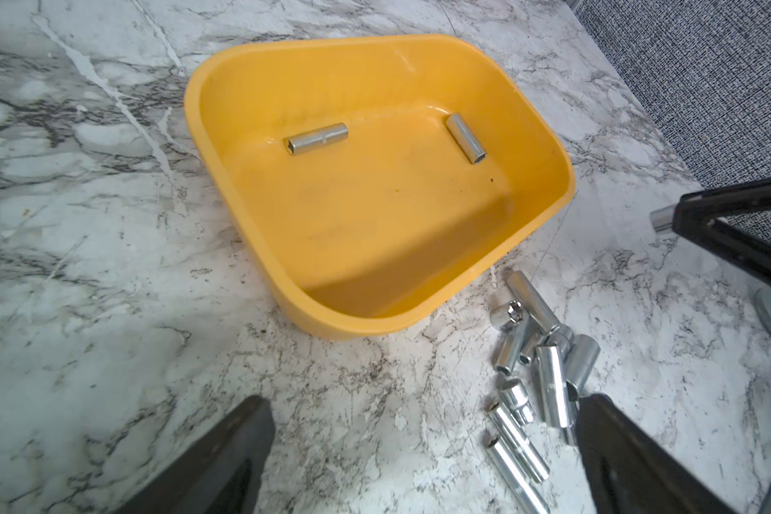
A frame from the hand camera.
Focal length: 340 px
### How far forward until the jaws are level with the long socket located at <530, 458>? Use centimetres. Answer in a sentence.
Ignoring sideways offset, the long socket located at <530, 458> is ahead of the fingertips along the tool axis by 5.2cm.

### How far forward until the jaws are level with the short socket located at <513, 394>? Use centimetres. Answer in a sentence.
Ignoring sideways offset, the short socket located at <513, 394> is ahead of the fingertips along the tool axis by 7.6cm.

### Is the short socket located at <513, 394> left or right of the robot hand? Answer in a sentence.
For alignment with the short socket located at <513, 394>, the direction of travel is right.

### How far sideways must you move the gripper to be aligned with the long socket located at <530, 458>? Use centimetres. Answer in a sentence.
The lateral move that lines the hand up with the long socket located at <530, 458> is 6.4cm to the right.

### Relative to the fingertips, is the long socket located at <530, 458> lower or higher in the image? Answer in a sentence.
In the image, the long socket located at <530, 458> appears lower than the fingertips.

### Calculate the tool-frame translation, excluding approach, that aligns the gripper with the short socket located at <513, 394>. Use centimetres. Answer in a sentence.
The sideways and vertical offset from the gripper's axis to the short socket located at <513, 394> is 5.8cm to the right and 9.5cm down.

